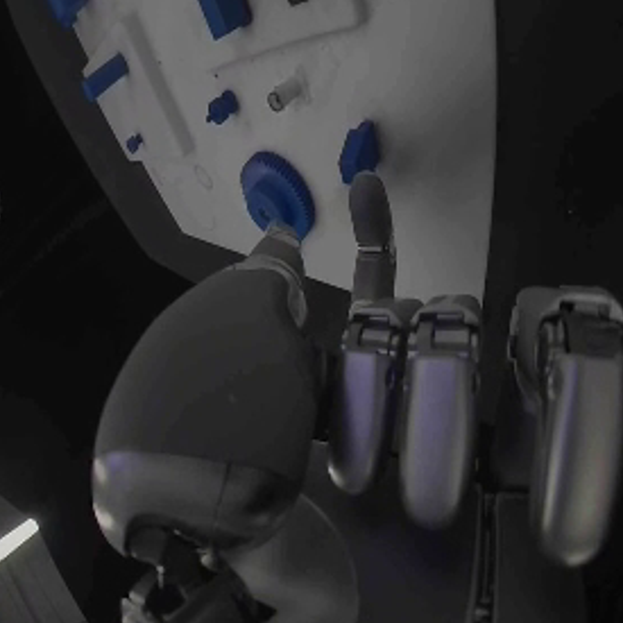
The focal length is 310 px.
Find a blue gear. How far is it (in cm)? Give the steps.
Position in the image: (270, 186)
Endpoints: (244, 165), (310, 231)
Apparent span = √((310 - 244)² + (231 - 165)²) = 93 px
Physical span ≈ 6.0 cm
Distance = focal length × physical span / apparent span = 310 × 6.0 / 93 = 20.0 cm
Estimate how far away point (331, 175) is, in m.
0.18
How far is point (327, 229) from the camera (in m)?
0.22
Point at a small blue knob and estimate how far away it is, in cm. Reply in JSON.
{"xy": [223, 107], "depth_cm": 18.4}
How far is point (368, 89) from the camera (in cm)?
13.3
